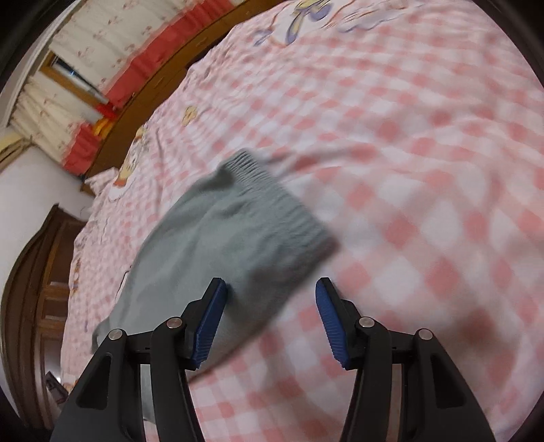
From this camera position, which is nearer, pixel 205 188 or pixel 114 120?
pixel 205 188

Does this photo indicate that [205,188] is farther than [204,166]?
No

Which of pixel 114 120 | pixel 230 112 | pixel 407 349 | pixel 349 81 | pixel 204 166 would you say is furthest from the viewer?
pixel 114 120

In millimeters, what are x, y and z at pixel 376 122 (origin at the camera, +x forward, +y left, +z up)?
(138, -84, 85)

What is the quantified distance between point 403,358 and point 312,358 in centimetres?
5.9

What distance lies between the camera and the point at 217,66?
1.433 ft

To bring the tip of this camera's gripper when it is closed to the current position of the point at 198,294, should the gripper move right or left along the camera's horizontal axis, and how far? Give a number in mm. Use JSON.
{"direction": "left", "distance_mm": 63}

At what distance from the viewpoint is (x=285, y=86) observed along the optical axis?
221 millimetres

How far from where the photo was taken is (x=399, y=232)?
0.314ft

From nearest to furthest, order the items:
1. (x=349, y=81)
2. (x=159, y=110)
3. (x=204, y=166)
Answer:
(x=349, y=81)
(x=204, y=166)
(x=159, y=110)

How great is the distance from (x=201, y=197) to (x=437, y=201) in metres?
0.20

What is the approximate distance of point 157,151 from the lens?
1.279 feet

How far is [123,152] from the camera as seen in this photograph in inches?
64.34

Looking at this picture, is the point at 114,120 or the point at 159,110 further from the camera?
the point at 114,120

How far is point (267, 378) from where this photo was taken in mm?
116

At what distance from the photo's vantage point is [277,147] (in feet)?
0.62

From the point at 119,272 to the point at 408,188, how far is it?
0.49 meters

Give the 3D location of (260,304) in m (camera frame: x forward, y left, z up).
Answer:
(0.127, 0.008, -0.048)

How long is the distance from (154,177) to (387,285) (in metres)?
0.41

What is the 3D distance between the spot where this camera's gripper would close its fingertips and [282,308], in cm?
1.6

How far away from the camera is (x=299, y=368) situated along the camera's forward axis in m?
0.11

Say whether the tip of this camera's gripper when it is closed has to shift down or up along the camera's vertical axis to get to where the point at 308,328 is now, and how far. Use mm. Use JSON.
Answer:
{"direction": "down", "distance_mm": 23}

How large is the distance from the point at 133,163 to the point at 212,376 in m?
0.66

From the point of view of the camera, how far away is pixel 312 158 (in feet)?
0.51

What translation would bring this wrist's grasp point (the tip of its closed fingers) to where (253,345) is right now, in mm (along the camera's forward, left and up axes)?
(3, 14, -47)

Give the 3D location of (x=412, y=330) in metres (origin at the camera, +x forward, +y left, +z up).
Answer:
(0.078, -0.070, -0.051)

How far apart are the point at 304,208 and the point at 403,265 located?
0.06m
